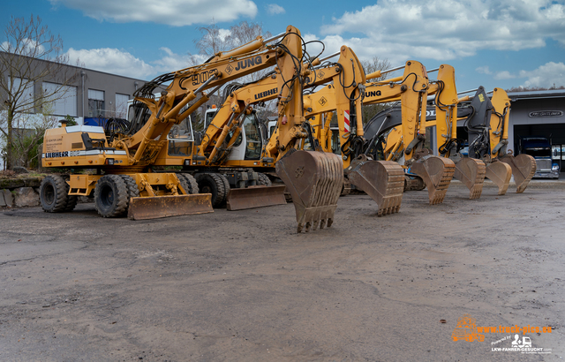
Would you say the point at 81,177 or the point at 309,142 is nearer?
the point at 81,177

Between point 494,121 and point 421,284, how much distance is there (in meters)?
15.6

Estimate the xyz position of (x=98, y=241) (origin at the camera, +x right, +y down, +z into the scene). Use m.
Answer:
(-2.87, 0.94, 6.99)

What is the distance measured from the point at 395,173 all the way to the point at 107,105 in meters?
32.9

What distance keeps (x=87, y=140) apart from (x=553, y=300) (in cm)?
1041

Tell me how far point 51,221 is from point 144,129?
316cm

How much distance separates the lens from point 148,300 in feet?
12.7

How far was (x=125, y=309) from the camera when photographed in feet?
12.0

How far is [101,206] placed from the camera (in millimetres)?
10344

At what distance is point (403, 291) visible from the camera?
408 centimetres

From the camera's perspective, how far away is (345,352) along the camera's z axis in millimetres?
2836

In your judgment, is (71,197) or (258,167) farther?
(258,167)

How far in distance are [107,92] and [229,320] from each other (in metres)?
37.6

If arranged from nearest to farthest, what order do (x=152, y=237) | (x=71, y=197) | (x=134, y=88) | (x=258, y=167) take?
(x=152, y=237), (x=71, y=197), (x=258, y=167), (x=134, y=88)

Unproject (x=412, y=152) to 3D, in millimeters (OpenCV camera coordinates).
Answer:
(3977, -876, 13711)

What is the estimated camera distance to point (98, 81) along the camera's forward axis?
1431 inches

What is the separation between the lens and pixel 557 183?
23.5m

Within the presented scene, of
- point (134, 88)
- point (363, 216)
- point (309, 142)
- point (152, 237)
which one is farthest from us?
point (134, 88)

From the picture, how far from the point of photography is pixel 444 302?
3.76 metres

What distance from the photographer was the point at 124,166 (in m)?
11.5

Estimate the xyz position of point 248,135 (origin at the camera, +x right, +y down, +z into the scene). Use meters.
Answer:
(-1.05, -1.40, 13.81)

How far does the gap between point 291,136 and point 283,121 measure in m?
0.40

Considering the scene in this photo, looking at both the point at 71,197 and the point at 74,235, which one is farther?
the point at 71,197
